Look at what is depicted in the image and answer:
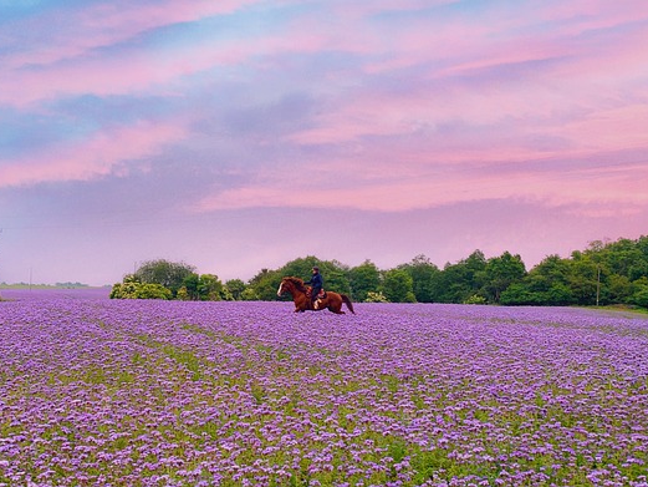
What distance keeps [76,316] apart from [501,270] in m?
64.0

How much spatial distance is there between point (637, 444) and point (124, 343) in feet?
33.7

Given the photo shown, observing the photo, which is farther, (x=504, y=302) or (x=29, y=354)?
(x=504, y=302)

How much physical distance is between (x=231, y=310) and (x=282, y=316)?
12.6 ft

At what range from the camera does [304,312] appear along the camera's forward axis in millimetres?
24614

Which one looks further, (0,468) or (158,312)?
(158,312)

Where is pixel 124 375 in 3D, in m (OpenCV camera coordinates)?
(-3.62, 2.40, 11.94)

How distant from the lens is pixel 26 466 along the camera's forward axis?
7418mm

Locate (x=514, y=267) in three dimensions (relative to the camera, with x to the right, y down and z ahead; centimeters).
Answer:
(2194, 274, 7731)

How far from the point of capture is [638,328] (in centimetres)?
2581

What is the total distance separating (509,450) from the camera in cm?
835

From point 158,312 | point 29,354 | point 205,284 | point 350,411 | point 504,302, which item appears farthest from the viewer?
point 504,302

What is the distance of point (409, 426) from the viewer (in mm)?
8567

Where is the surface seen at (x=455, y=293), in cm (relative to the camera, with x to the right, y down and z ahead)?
(1583, 599, 8029)

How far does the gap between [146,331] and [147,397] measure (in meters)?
6.63

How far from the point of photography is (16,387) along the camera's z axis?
10.4 meters

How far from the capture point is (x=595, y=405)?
1023 centimetres

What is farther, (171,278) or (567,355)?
(171,278)

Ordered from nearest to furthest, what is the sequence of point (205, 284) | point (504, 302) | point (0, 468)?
point (0, 468)
point (205, 284)
point (504, 302)

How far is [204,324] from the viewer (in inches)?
729

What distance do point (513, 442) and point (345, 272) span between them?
71549 mm

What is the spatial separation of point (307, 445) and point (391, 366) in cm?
432

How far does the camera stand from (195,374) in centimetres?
1216
